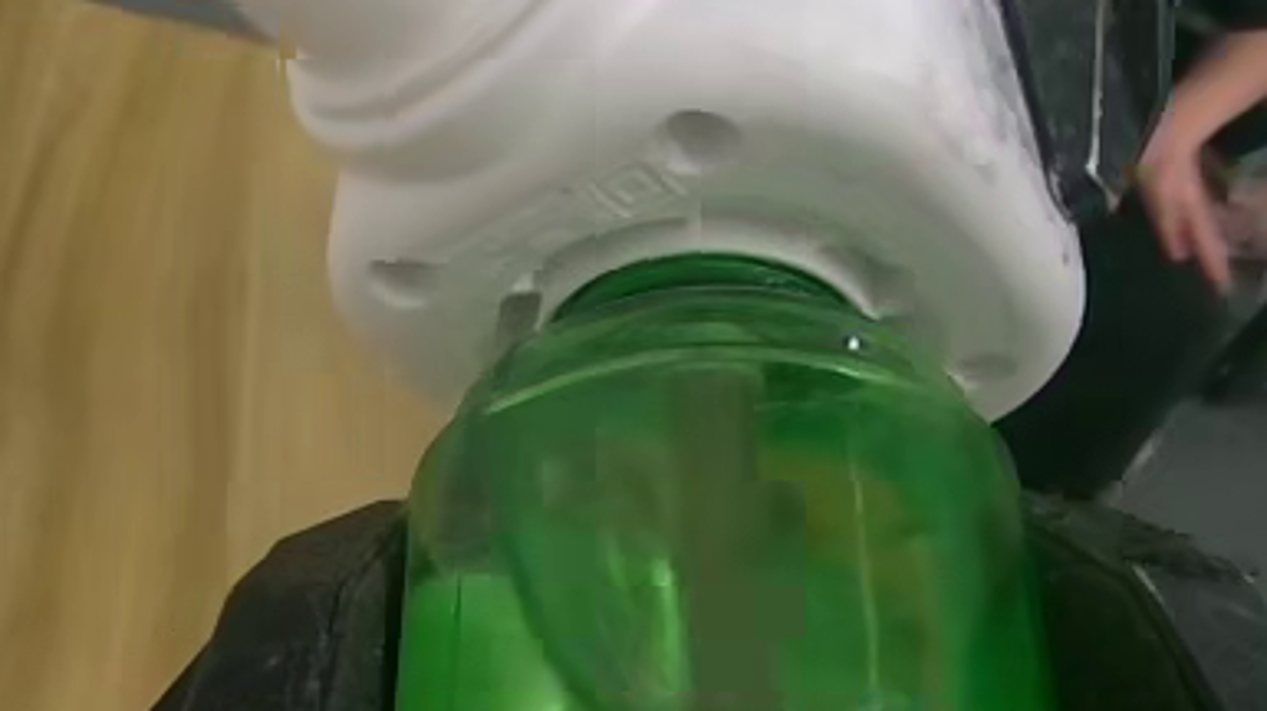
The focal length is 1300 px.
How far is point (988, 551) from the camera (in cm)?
7.7
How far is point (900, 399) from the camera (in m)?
0.077
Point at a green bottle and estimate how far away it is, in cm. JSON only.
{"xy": [722, 650], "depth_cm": 6.9}
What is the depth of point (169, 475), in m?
0.376
